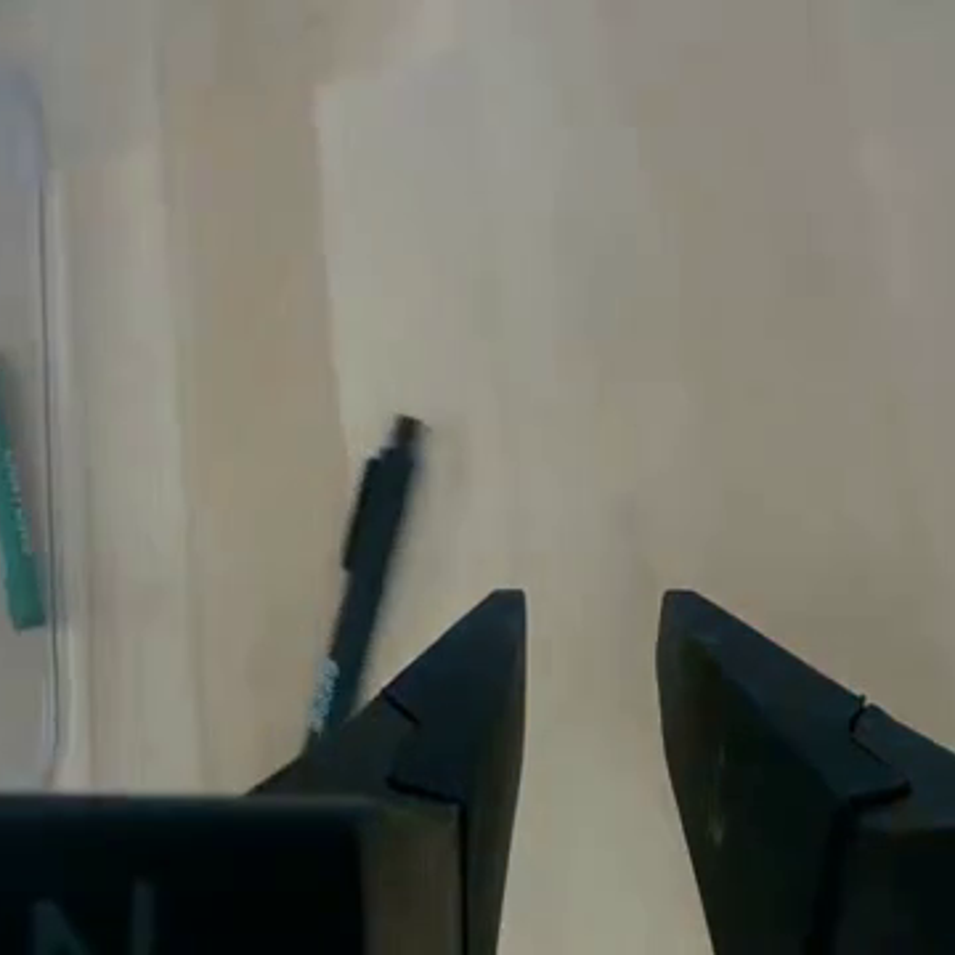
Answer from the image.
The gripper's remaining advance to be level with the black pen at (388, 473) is 12cm.
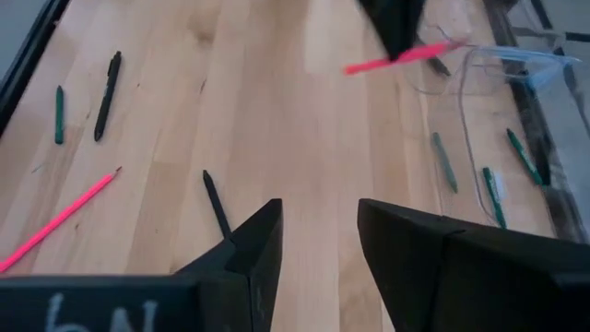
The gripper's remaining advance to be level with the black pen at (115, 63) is 35cm.
